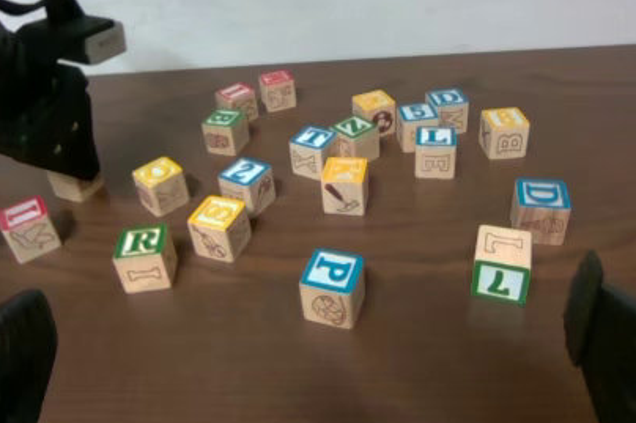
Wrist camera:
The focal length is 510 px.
- If the two objects switched spots, which would shift right in the camera's view, the red-lettered cube seen at (25,224) or the green-faced cube seen at (145,260)?
- The red-lettered cube.
- Which half of the photo should I crop off to keep the red-lettered cube seen at (25,224), left or right?
- Right.
- If this picture were projected onto a screen, which side would the green-faced cube seen at (145,260) be on for the audience in front: left or right?
- Left.
